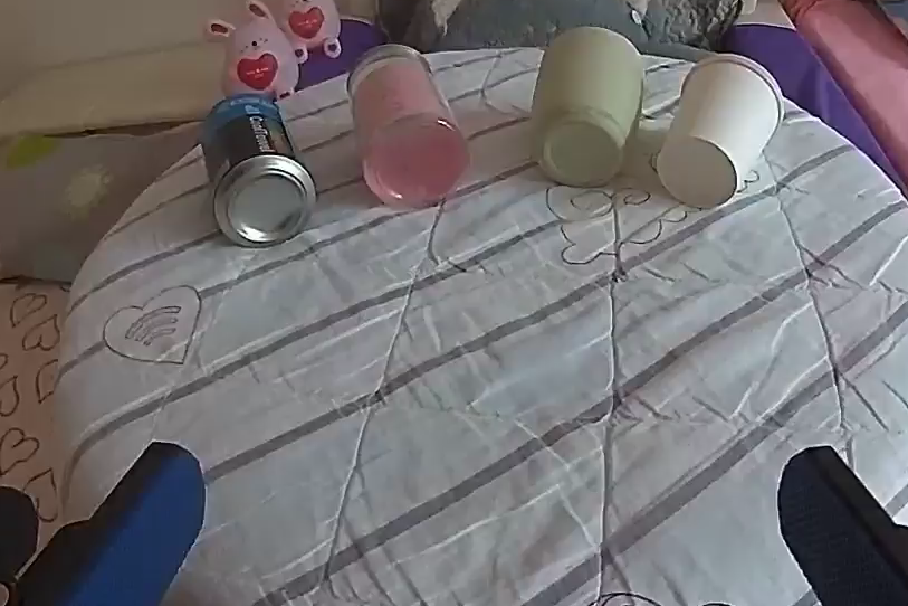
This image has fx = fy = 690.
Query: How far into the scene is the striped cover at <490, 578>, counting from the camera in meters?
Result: Roughly 0.243 meters
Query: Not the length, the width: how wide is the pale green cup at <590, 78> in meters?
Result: Roughly 0.070 meters
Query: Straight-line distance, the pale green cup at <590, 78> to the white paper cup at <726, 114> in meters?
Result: Roughly 0.093 meters
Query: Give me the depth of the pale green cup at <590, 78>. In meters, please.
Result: Roughly 0.443 meters
